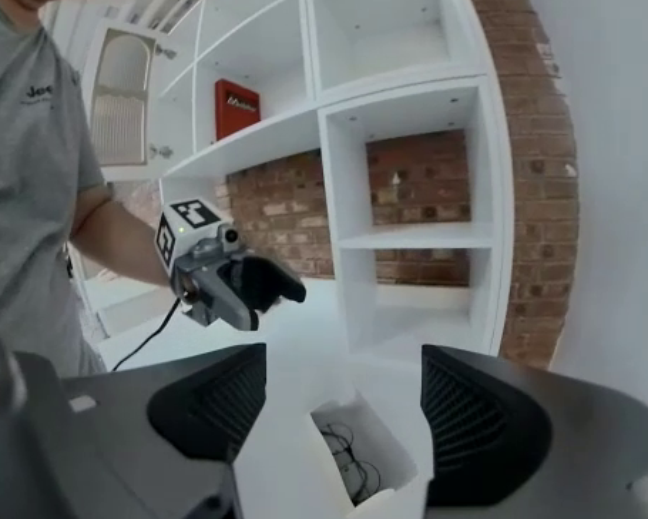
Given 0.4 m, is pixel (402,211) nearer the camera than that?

nope

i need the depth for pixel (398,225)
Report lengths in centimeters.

approximately 54.1 cm

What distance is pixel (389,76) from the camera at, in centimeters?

approximately 26.0 cm

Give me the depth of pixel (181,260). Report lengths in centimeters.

approximately 22.5 cm

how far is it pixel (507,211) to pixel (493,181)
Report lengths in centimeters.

approximately 4.8 cm

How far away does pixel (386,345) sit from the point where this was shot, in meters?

approximately 0.454 m

